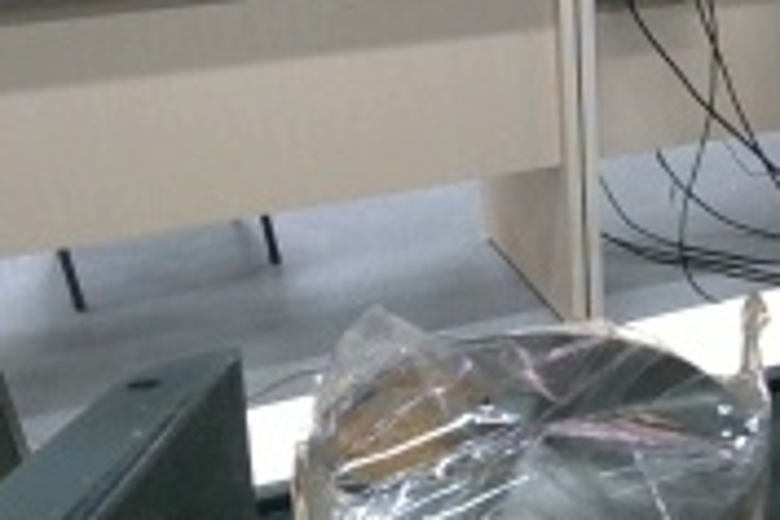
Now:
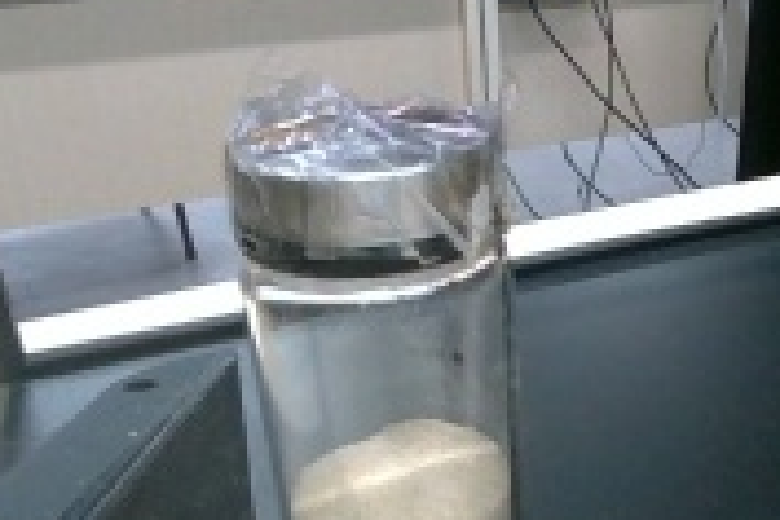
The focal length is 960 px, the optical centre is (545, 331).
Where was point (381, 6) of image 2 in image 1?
[472, 9]
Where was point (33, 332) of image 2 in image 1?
hidden
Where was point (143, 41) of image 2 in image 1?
[228, 50]
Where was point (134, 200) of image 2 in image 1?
[219, 210]
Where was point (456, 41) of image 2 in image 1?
[549, 45]
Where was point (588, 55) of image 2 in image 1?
[689, 57]
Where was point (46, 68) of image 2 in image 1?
[131, 78]
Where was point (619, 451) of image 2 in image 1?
out of view
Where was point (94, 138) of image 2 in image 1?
[179, 150]
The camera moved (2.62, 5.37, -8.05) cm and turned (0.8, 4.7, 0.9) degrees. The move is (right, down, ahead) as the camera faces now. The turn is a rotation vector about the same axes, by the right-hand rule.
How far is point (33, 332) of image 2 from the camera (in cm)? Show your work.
Same point in image 1: hidden, so can't triangulate
Depth by eye: about 38.9 cm
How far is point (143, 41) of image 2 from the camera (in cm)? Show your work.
Same point in image 1: (228, 50)
Lens distortion: small
Without the rotation = (228, 50) rotated by (-0.8, -4.7, -0.9) degrees = (135, 62)
Disparity in y = 62 - 41 = 21 px
Pixels from centre = 62 - 331 = -269 px
Depth = (focal length * move down - pixels from centre * move ahead) / disparity = (960 * 5.37 - (-269) * (-8.05)) / 21 = (5155.2 - 2165.45) / 21 = 2989.75 / 21 = 142.4 cm
